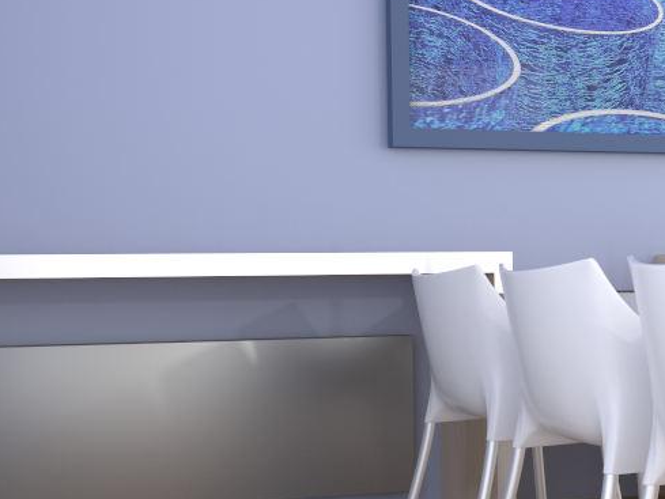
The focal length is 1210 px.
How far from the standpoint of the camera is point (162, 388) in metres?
3.63

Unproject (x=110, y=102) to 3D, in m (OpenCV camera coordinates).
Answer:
(-0.67, -0.45, 3.70)

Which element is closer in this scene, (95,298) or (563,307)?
(563,307)

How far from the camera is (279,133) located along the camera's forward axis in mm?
3846

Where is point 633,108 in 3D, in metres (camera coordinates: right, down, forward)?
(1.03, -0.49, 4.13)

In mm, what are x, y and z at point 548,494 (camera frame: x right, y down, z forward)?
(736, 833, 4066)

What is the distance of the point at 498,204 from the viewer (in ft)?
13.3

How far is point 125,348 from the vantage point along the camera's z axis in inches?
142

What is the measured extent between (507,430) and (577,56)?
5.41 feet

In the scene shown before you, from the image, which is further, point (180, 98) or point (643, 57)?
point (643, 57)

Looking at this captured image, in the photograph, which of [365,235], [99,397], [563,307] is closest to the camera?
[563,307]

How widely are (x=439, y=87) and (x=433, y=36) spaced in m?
0.17

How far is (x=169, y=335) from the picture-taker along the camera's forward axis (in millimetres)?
3725

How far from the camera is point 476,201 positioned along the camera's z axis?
403 centimetres

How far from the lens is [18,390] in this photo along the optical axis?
351 centimetres

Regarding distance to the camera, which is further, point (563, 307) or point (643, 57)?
point (643, 57)

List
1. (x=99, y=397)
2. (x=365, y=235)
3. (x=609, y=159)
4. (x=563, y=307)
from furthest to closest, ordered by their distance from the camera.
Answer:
(x=609, y=159) → (x=365, y=235) → (x=99, y=397) → (x=563, y=307)

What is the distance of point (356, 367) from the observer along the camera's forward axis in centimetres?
381

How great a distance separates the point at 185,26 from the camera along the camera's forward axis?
377cm

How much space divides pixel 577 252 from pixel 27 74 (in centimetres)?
189

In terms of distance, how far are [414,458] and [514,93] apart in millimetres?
1250

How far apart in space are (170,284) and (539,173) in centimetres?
131

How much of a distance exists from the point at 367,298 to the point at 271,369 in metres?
0.41
